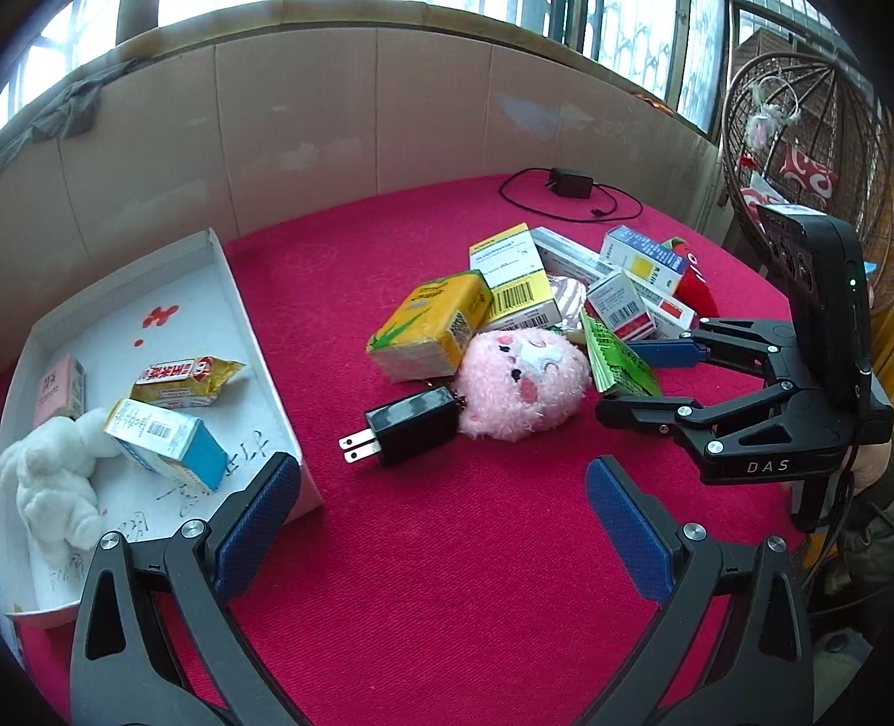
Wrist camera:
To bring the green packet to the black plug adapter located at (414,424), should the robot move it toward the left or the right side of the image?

left

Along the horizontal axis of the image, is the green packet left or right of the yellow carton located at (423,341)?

right

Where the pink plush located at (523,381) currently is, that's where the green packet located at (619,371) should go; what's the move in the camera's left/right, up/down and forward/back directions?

0.052 m to the left, 0.005 m down, 0.001 m forward

